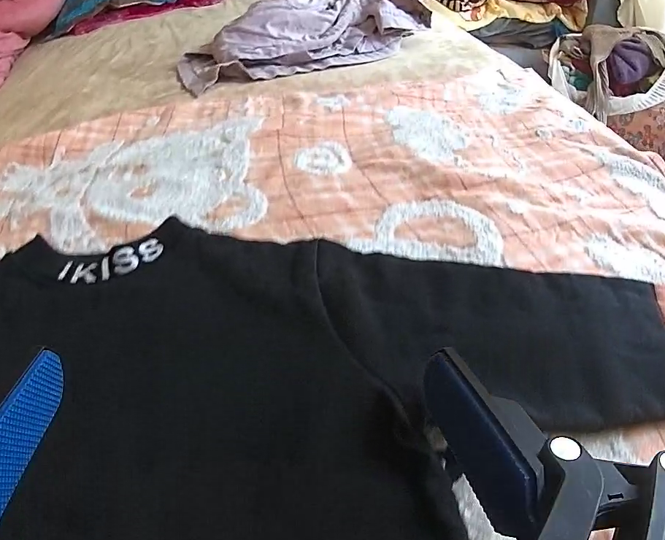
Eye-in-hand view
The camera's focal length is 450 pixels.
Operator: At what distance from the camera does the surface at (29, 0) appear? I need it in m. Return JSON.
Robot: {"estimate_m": 1.107}
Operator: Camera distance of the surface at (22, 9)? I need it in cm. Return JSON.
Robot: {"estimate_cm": 107.7}
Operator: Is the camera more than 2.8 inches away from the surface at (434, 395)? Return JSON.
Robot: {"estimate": true}
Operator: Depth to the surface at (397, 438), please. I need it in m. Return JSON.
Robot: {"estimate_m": 0.220}
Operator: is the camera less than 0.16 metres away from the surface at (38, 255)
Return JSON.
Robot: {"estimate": false}
